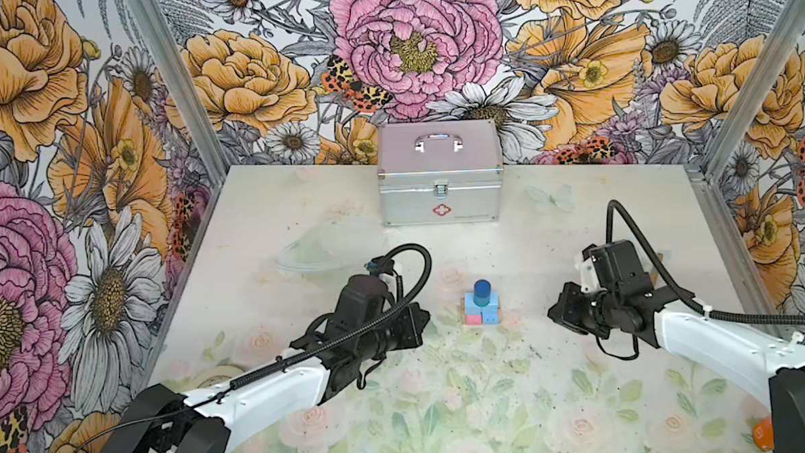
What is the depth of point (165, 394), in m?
0.466
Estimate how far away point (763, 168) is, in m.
1.092
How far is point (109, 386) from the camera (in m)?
0.853
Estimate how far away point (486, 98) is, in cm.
112.4
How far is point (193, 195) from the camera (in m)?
1.145
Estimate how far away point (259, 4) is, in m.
0.953
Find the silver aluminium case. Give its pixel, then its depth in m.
(428, 176), 1.032 m
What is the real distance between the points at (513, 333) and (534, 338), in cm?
4.0
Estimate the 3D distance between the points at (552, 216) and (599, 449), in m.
0.486
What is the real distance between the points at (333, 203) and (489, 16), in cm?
51.4
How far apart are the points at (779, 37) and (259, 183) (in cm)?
112.9
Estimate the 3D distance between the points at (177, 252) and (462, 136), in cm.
64.2
